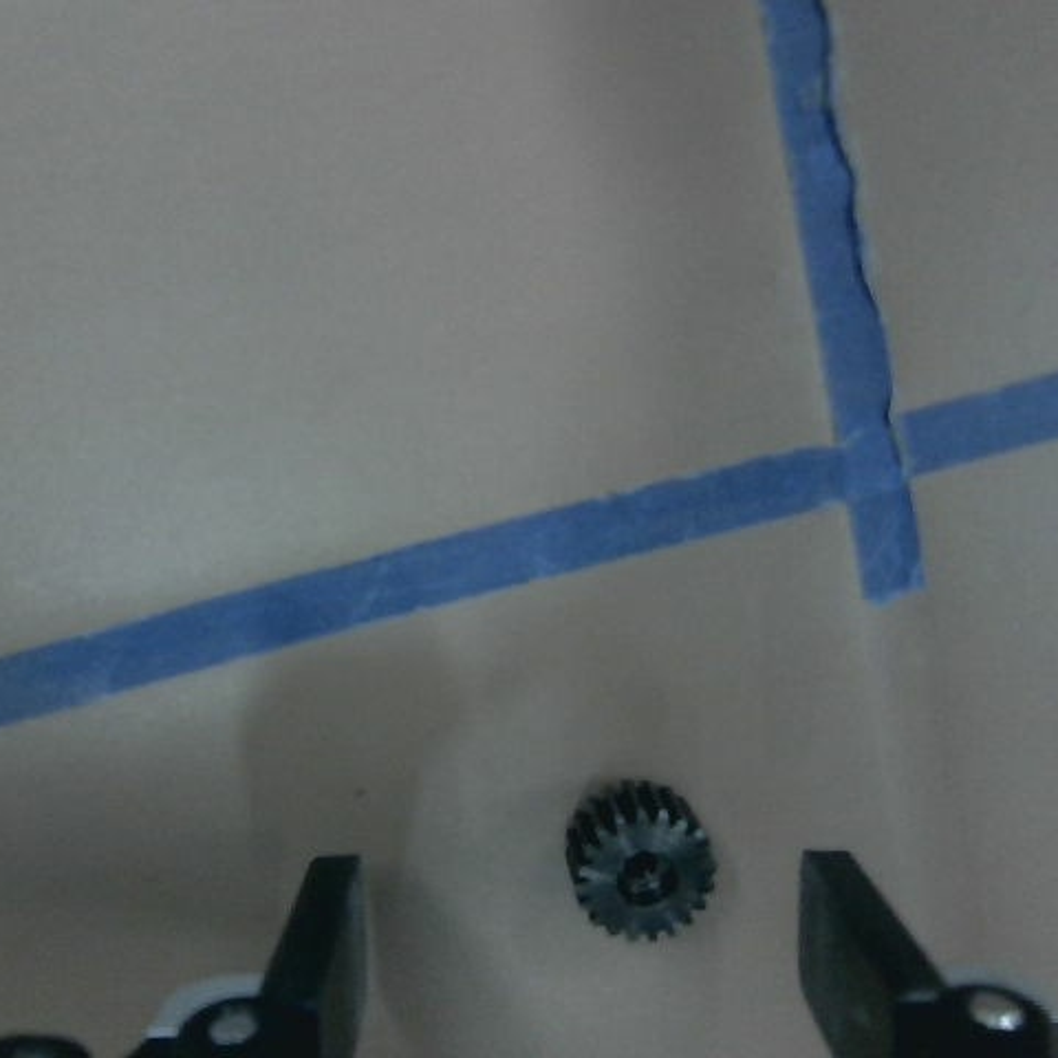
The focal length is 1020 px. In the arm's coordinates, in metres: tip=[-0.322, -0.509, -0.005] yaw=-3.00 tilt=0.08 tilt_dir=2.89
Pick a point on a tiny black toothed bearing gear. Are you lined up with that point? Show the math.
Tiny black toothed bearing gear: pixel (638, 847)
Going straight down, the gripper lands at: (579, 899)
Error right in the picture ≈ 0.008 m
Error up in the picture ≈ 0.010 m
Picture right, in the arm's axes = (cos(yaw), sin(yaw)) = (cos(-3.00), sin(-3.00)) = (-0.990, -0.141)
Picture up, in the arm's axes = (-sin(yaw), cos(yaw)) = (0.141, -0.990)
Move = error right × picture right + error up × picture up = 0.008 × (-0.990, -0.141) + 0.010 × (0.141, -0.990) = (-0.007, -0.011) m
New position = tip + move = (-0.322, -0.509) + (-0.007, -0.011) = (-0.329, -0.520) m
Length of the move = √((-0.007)² + (-0.011)²) = 0.013 m
Lined up (within 0.02 m)? 0.013 < 0.02, so yes
